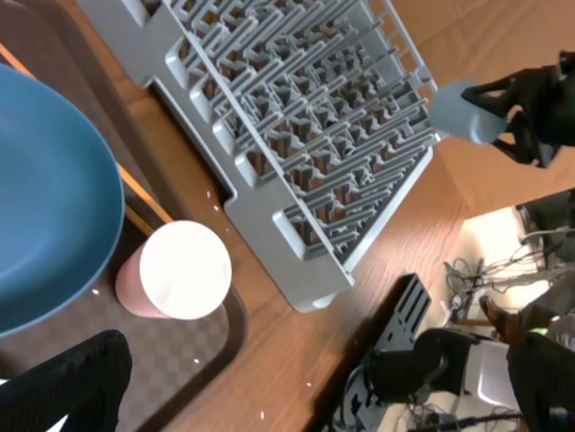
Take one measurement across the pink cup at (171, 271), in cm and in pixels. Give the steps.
True span: about 7.4 cm
Endpoints: (143, 243), (211, 311)
Span in pixels = sqrt((211 - 143)^2 + (311 - 243)^2) = 96 px
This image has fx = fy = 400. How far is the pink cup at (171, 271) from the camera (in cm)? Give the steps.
Distance = focal length * true span / span in pixels = 400 * 7.4 / 96 = 30.8 cm
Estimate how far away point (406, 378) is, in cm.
46.9
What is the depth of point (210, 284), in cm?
32.2
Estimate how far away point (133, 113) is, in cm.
41.1
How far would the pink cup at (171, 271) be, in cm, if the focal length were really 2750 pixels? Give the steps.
Distance = focal length * true span / span in pixels = 2750 * 7.4 / 96 = 212.0 cm
